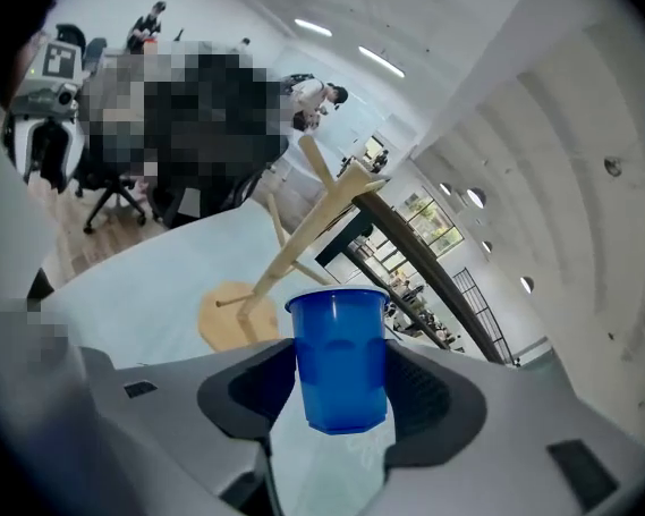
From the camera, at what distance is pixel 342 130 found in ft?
12.85

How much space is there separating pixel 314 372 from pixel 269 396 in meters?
0.03

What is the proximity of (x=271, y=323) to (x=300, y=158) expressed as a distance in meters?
1.42

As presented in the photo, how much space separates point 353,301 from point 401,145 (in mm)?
5192

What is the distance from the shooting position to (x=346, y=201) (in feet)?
0.46

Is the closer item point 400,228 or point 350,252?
point 400,228

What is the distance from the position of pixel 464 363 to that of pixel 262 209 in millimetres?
626

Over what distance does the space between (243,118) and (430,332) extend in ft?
3.91

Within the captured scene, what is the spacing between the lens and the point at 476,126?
2.28 m

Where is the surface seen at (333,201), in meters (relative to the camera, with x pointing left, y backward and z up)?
(-0.009, -0.141, 0.049)

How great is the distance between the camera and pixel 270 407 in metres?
0.08

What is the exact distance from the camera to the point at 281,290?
430 mm

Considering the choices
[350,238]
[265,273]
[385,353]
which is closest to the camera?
[385,353]

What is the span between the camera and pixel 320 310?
0.335 feet

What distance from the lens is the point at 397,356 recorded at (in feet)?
0.29

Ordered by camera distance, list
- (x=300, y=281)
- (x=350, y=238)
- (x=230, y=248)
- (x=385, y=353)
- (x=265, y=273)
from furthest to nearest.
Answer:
(x=350, y=238)
(x=300, y=281)
(x=230, y=248)
(x=265, y=273)
(x=385, y=353)

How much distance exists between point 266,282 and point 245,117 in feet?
1.67

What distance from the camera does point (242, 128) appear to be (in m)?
0.45

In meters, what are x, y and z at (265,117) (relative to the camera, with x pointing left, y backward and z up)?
(0.195, -0.453, 0.454)

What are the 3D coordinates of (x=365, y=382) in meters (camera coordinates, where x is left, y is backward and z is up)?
(-0.025, -0.089, -0.076)

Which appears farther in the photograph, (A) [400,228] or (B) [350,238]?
(B) [350,238]

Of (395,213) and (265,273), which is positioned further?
(395,213)

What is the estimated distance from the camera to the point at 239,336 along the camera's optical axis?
0.30 meters
